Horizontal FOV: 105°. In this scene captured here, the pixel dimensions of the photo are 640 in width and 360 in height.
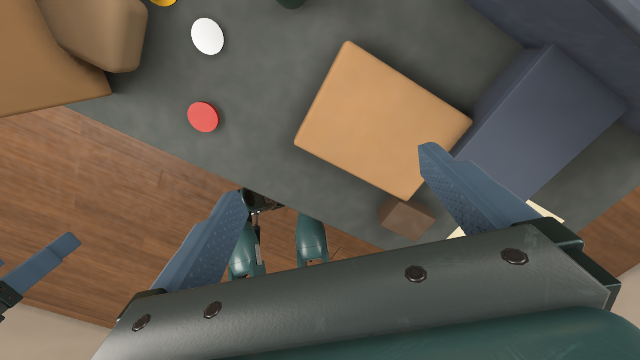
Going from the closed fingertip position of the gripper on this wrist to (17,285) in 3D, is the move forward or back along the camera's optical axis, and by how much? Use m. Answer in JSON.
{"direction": "forward", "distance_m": 0.084}

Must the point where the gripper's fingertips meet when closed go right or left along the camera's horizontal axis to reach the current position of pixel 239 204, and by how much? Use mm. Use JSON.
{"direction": "left", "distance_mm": 54}

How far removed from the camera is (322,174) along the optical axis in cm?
60.4

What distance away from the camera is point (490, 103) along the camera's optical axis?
47.7cm

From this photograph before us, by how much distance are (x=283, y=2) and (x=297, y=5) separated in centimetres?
4.8

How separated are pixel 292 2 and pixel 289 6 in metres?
0.03

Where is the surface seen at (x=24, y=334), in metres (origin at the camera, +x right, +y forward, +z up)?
(-2.251, 1.885, -1.177)

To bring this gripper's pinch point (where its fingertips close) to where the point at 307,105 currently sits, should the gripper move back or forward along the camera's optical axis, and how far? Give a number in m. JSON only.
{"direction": "forward", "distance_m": 0.376}

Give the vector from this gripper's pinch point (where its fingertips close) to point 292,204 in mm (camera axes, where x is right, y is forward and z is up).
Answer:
(-76, 493, -63)

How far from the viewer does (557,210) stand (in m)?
0.64

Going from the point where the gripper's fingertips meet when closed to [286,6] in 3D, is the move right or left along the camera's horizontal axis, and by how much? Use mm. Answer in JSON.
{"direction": "left", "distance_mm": 60}

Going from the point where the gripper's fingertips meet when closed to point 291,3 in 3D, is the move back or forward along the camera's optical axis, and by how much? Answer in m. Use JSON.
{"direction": "forward", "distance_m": 0.235}

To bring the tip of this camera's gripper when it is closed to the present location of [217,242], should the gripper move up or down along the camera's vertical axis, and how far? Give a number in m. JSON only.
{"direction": "down", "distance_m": 0.029}

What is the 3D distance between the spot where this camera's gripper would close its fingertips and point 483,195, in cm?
8.4

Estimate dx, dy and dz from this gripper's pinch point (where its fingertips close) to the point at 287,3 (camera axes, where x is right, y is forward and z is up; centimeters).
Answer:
(-5.5, 23.1, 27.5)

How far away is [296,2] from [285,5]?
0.02 m

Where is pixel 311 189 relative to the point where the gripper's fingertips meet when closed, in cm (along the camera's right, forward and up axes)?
(-2.6, 47.1, -2.3)

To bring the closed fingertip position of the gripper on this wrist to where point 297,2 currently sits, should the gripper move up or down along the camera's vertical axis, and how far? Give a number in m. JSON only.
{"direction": "up", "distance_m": 0.286}

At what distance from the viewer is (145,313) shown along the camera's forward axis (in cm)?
6.8

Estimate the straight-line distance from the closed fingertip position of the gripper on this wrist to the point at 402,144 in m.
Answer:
0.41
